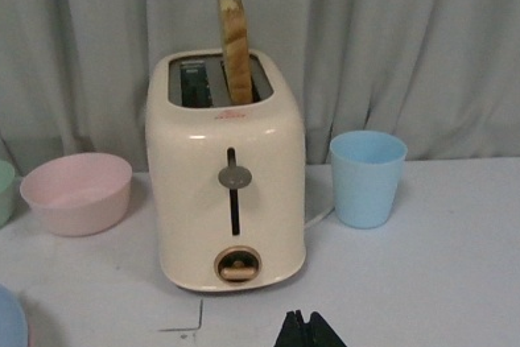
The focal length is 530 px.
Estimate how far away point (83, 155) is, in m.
0.62
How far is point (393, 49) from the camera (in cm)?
57.6
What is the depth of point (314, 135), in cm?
64.3
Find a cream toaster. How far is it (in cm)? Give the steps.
Pixel: (226, 161)
Opposite edges: (151, 175), (304, 164)
Apparent span = sqrt((304 - 151)^2 + (175 - 164)^2) = 153 px
Real span ≈ 12.4 cm
Depth = focal length * real span / apparent span = 530 * 12.4 / 153 = 43.0 cm
